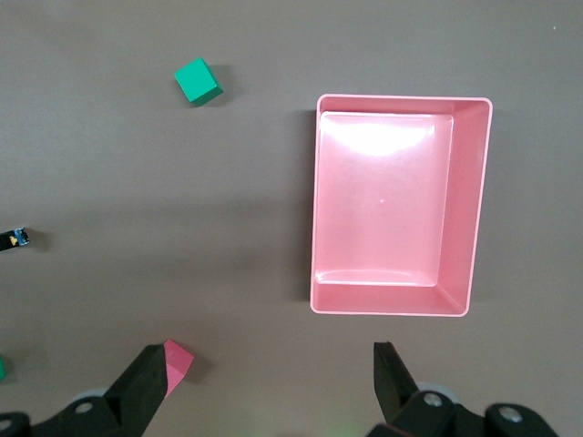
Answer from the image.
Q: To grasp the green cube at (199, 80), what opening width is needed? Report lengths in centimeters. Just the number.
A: 5.3
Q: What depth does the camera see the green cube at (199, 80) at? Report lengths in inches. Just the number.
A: 20.7
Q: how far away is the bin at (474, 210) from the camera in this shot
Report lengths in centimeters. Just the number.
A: 51.0
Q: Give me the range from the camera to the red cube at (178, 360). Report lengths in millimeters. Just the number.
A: 634
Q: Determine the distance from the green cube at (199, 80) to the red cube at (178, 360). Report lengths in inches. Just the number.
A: 18.9
